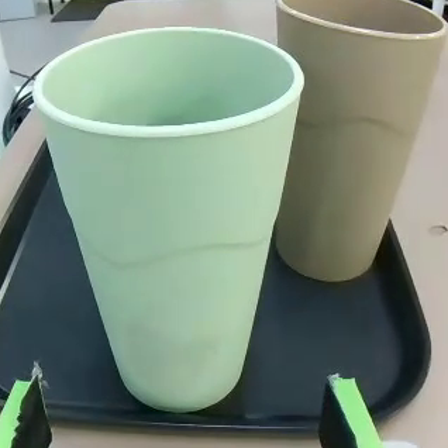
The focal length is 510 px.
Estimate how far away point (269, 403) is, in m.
0.240
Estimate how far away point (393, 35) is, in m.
0.188
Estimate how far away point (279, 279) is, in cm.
30.3
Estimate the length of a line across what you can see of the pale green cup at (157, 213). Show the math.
Real size ~ 7.1 cm
Endpoints: (64, 195), (270, 235)
Apparent size = sqrt((270 - 64)**2 + (235 - 195)**2) = 210 px
